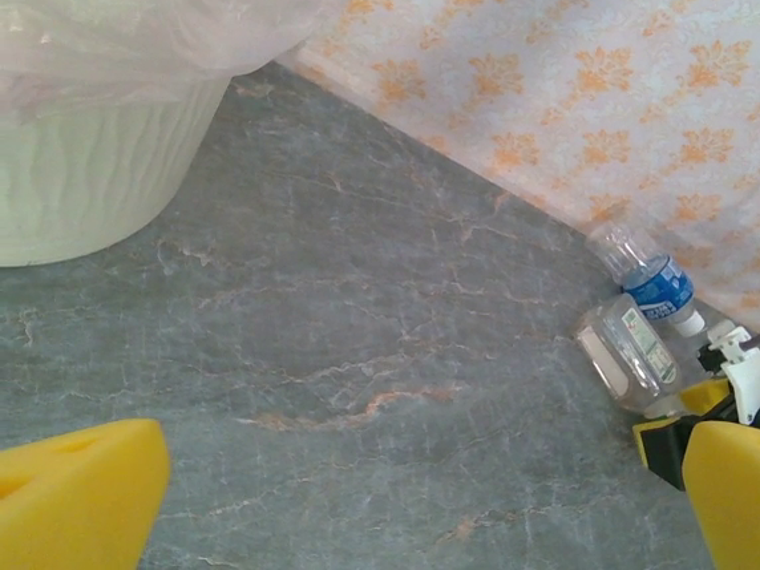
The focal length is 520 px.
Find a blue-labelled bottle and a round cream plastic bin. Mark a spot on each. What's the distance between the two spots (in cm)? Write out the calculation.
Blue-labelled bottle: pixel (647, 274), depth ≈ 57.2 cm
Round cream plastic bin: pixel (89, 174), depth ≈ 25.7 cm
Gap across the image ≈ 42.0 cm
Depth gap = 57.2 - 25.7 = 31.5 cm
Distance = sqrt(gap across the image^2 + depth gap^2) = sqrt(42.0^2 + 31.5^2) = 52.5 cm
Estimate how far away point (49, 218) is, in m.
0.284
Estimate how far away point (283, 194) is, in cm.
42.9
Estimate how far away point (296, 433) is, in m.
0.353
